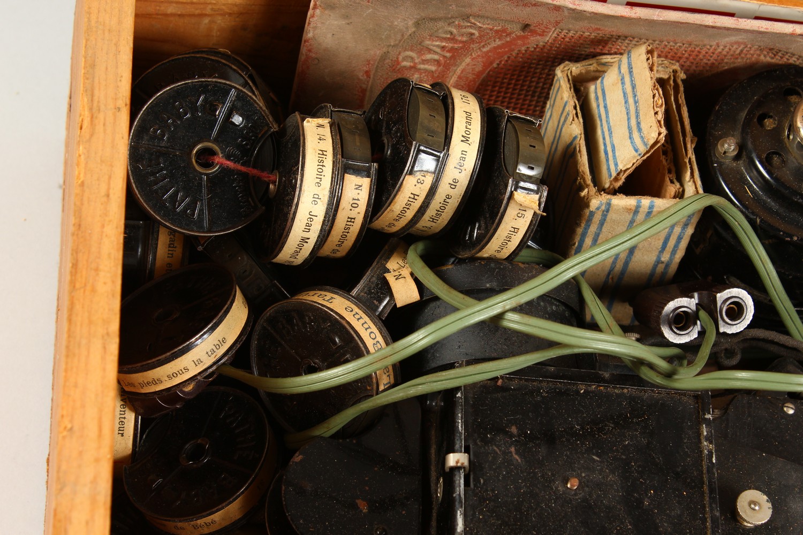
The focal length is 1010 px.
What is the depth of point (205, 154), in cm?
33.5
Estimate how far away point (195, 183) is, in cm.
33.2
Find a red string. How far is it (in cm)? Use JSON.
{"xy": [240, 168], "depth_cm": 33.2}
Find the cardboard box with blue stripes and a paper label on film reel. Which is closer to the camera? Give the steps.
Cardboard box with blue stripes: pixel (618, 165), depth ~ 35.1 cm
Paper label on film reel: pixel (310, 192), depth ~ 31.5 cm
Compare the depths: 31.5 < 35.1
Answer: paper label on film reel
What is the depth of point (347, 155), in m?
0.318
